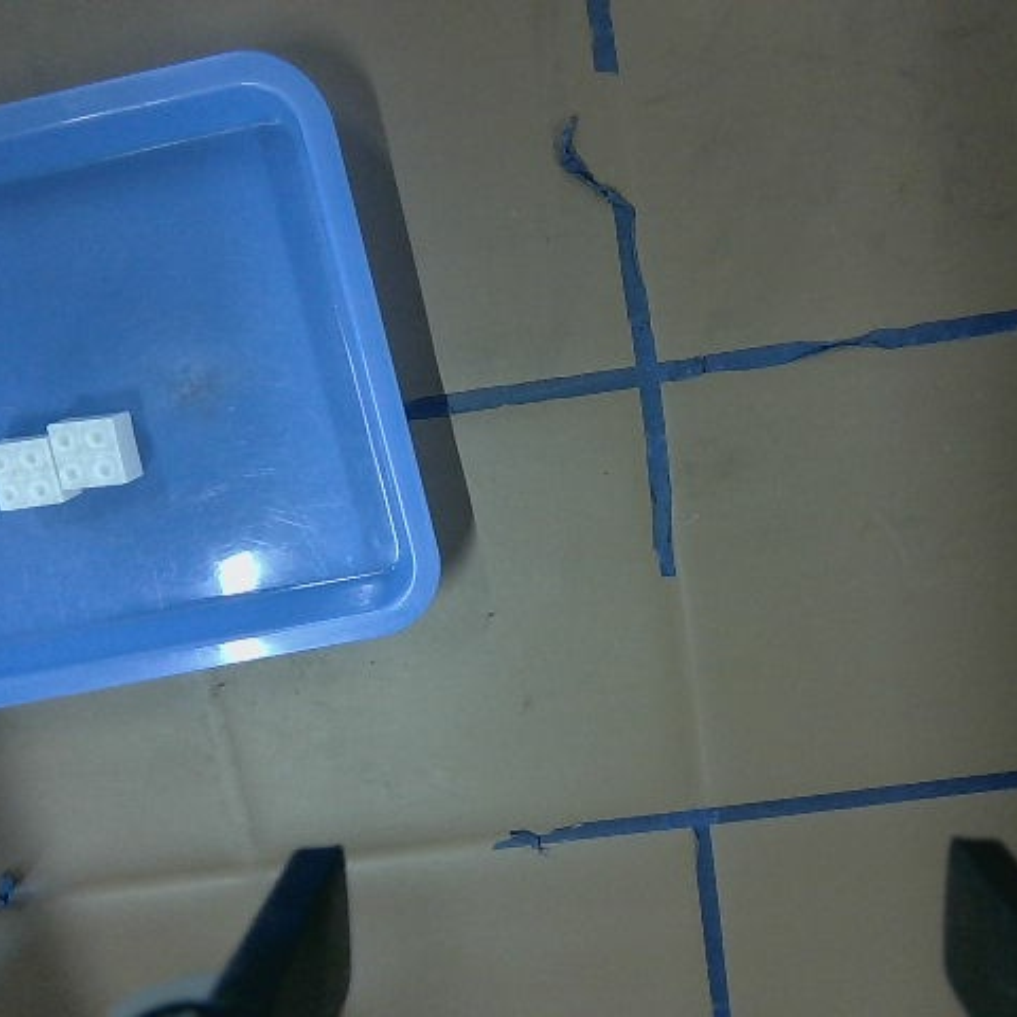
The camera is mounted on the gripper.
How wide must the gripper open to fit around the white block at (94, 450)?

About 36 mm across.

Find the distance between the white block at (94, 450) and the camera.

I'd say 464 mm.

